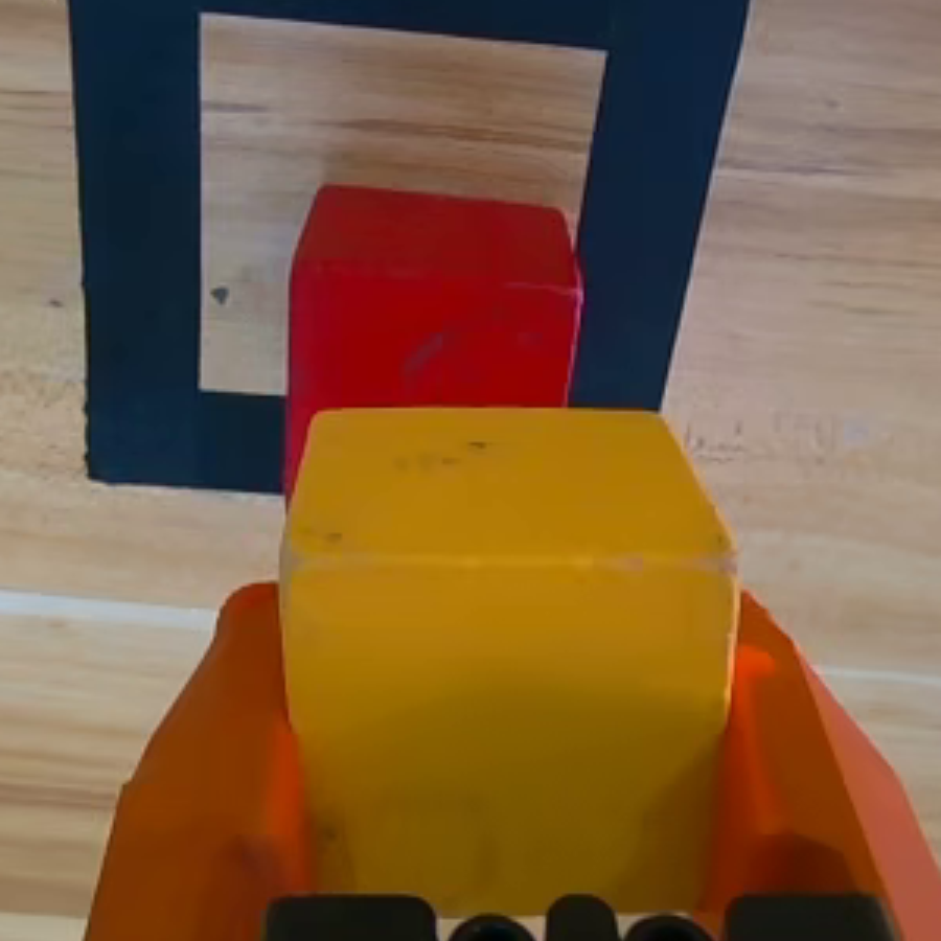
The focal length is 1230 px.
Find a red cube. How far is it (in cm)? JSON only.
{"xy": [434, 324], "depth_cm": 16.7}
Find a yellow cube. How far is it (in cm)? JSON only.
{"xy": [506, 622], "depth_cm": 11.4}
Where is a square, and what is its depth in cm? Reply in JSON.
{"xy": [136, 158], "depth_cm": 19.8}
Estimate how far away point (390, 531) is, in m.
0.115
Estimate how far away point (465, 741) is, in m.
0.120
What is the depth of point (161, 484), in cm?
22.9
